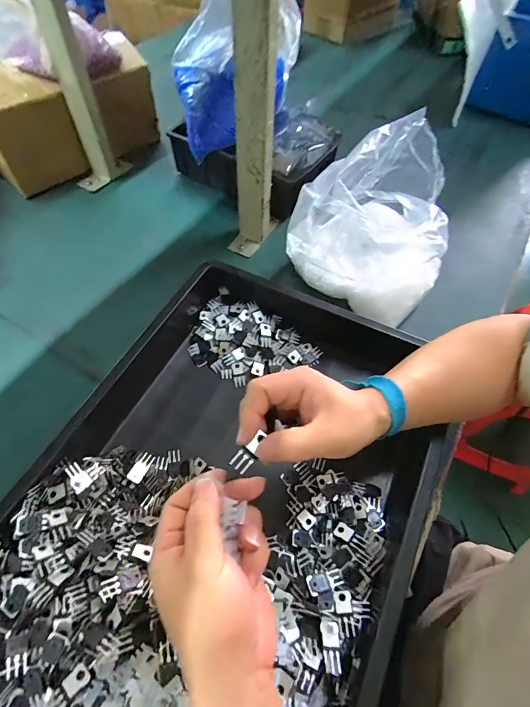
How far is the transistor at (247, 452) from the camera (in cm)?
27.6
